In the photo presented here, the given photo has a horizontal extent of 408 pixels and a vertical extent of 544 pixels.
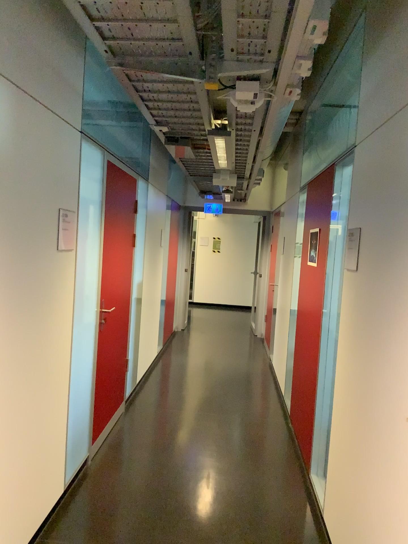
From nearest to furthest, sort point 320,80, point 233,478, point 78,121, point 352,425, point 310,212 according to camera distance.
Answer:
1. point 352,425
2. point 78,121
3. point 233,478
4. point 310,212
5. point 320,80

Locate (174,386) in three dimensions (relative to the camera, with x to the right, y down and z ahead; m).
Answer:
(-0.31, 1.29, 4.82)

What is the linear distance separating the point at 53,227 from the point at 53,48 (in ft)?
2.67

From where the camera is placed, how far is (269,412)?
4273 mm

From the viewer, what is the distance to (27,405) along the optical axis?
2061 millimetres

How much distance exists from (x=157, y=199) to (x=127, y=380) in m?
1.94

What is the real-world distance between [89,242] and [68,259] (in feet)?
1.37

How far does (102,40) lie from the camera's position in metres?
1.71

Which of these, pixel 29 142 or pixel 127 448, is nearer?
pixel 29 142

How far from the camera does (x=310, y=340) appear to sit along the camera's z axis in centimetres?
339

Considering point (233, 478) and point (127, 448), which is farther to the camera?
point (127, 448)

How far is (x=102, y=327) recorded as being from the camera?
335cm

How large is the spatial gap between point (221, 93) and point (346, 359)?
146 centimetres

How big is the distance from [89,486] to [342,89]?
157 inches

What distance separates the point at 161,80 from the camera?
83.2 inches

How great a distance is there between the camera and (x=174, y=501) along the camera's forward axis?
9.00 ft

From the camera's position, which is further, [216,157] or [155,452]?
[216,157]

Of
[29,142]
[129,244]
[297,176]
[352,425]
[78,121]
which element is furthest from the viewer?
[297,176]

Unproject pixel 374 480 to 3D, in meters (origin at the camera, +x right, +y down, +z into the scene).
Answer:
(0.65, 0.81, 1.72)

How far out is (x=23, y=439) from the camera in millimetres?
2043

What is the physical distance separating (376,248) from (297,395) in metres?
1.87

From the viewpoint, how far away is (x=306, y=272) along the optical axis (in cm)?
368

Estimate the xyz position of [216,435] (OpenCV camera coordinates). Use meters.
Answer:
(0.11, 1.38, 3.68)
